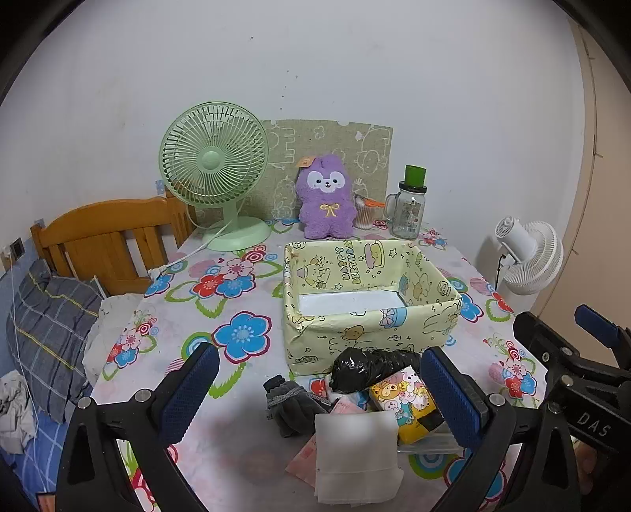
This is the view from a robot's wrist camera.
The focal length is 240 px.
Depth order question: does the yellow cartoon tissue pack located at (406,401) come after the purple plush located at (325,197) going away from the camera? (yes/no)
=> No
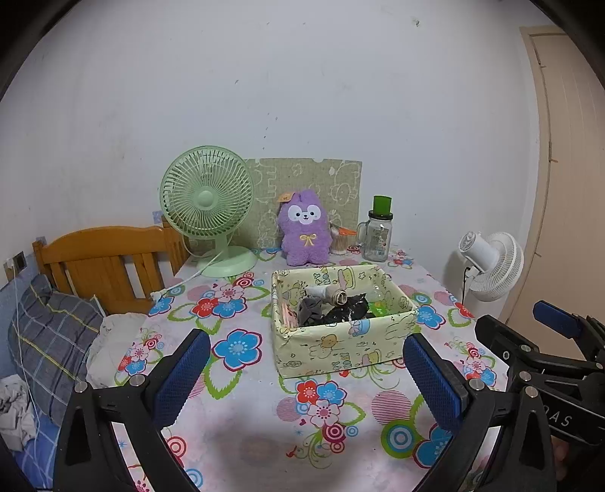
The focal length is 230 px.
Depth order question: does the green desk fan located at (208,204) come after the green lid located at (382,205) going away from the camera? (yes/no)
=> No
